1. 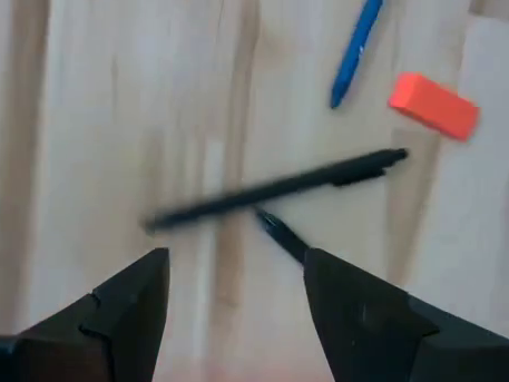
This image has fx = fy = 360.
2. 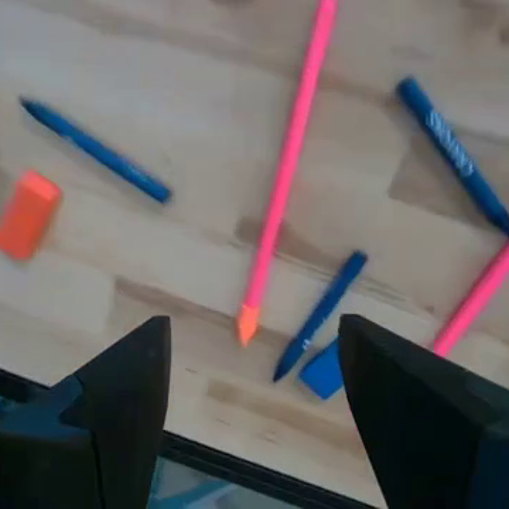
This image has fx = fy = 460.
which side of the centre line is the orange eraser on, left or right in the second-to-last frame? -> right
